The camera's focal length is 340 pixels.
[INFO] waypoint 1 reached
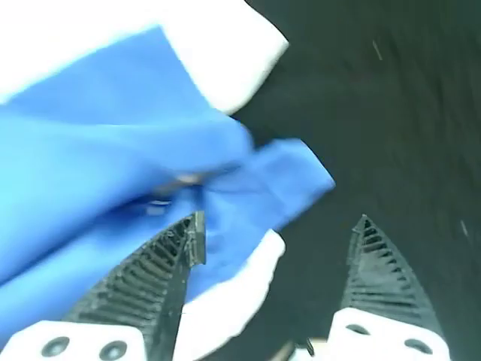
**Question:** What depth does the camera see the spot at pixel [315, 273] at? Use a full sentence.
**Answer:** The distance between the lens and the spot at pixel [315, 273] is 10.2 inches.

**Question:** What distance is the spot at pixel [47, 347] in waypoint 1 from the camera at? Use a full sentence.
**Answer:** From where the picture was taken, the spot at pixel [47, 347] in waypoint 1 is about 2.8 inches away.

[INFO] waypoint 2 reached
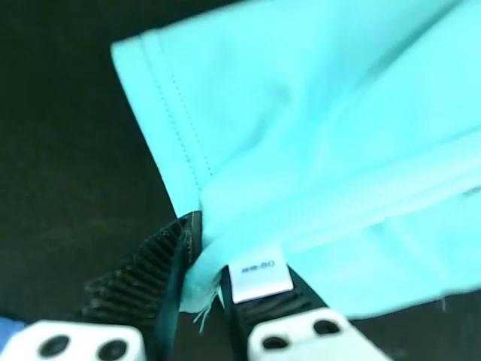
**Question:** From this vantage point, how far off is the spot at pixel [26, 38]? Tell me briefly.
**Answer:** The spot at pixel [26, 38] sits 5.6 inches from the camera.

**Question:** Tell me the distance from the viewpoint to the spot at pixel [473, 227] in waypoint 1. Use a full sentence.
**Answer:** The distance between the lens and the spot at pixel [473, 227] in waypoint 1 is 9.4 inches.

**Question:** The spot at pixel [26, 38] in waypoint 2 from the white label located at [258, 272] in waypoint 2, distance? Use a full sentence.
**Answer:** Between the spot at pixel [26, 38] in waypoint 2 and the white label located at [258, 272] in waypoint 2, the distance is 5.2 inches.

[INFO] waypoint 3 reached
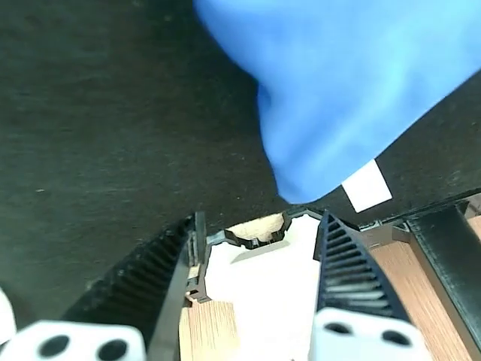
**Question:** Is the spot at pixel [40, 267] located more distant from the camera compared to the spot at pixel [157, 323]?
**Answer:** Yep

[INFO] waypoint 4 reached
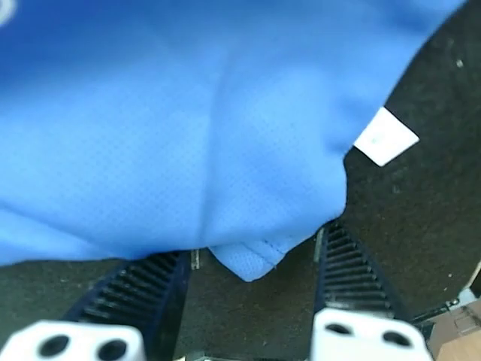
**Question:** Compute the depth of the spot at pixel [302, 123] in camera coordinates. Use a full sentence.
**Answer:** The camera is separated from the spot at pixel [302, 123] by 3.9 inches.

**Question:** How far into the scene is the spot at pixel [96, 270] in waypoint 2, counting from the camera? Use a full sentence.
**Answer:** The spot at pixel [96, 270] in waypoint 2 lies at roughly 7.1 inches from the camera.

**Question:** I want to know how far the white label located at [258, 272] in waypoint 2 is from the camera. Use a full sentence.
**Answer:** The camera's distance to the white label located at [258, 272] in waypoint 2 comes out to 3.8 inches.

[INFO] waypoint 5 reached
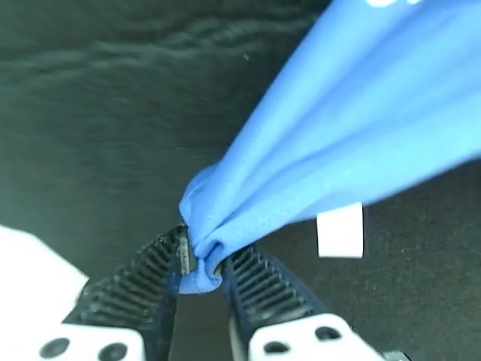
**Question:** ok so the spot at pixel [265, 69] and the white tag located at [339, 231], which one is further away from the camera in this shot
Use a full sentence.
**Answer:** Comparing the spot at pixel [265, 69] with the white tag located at [339, 231], the object at greater depth is the white tag located at [339, 231].

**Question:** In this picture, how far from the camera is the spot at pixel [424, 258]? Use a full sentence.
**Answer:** The picture puts the spot at pixel [424, 258] at a depth of 6.9 inches.

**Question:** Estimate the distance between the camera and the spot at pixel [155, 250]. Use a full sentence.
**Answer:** The z-distance from the camera to the spot at pixel [155, 250] is 4.2 inches.

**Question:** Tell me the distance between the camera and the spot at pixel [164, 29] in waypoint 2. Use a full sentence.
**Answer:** From where the picture was taken, the spot at pixel [164, 29] in waypoint 2 is about 5.5 inches away.

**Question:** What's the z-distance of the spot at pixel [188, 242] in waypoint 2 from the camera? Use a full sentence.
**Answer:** The camera's distance to the spot at pixel [188, 242] in waypoint 2 comes out to 4.6 inches.

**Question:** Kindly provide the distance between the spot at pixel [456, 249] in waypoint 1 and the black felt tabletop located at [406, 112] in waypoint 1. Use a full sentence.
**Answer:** The straight-line distance between the spot at pixel [456, 249] in waypoint 1 and the black felt tabletop located at [406, 112] in waypoint 1 is 4.0 inches.

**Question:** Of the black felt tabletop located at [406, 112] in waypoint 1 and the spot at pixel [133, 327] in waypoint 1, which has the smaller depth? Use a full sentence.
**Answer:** Between the spot at pixel [133, 327] in waypoint 1 and the black felt tabletop located at [406, 112] in waypoint 1, the nearer to the camera turns out to be the spot at pixel [133, 327] in waypoint 1.

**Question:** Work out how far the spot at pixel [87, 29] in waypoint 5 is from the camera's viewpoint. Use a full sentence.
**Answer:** The distance between the lens and the spot at pixel [87, 29] in waypoint 5 is 5.2 inches.

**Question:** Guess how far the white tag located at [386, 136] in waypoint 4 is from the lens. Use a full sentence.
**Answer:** Relative to the camera, the white tag located at [386, 136] in waypoint 4 sits at a depth of 4.4 inches.

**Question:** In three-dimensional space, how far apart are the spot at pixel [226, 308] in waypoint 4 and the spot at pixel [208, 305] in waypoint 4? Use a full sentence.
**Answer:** Going straight from the spot at pixel [226, 308] in waypoint 4 to the spot at pixel [208, 305] in waypoint 4 covers 0.3 inches.

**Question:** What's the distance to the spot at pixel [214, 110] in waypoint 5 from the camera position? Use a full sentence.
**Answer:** The spot at pixel [214, 110] in waypoint 5 appears at a camera distance of 5.8 inches.

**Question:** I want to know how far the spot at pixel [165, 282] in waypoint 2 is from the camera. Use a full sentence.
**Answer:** The z-distance from the camera to the spot at pixel [165, 282] in waypoint 2 is 3.7 inches.

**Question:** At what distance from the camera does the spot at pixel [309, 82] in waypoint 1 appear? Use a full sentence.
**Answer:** The scene depth at the spot at pixel [309, 82] in waypoint 1 is 9.8 inches.

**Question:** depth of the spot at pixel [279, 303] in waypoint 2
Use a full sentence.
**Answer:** The camera is separated from the spot at pixel [279, 303] in waypoint 2 by 3.4 inches.

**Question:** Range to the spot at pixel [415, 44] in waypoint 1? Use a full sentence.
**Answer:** The distance from the camera to the spot at pixel [415, 44] in waypoint 1 is 9.3 inches.

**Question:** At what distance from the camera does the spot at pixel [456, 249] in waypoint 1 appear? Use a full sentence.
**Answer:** Along the camera's viewing axis, the spot at pixel [456, 249] in waypoint 1 is 9.5 inches out.

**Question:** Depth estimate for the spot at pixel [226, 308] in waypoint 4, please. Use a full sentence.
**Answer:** The z-distance from the camera to the spot at pixel [226, 308] in waypoint 4 is 5.9 inches.

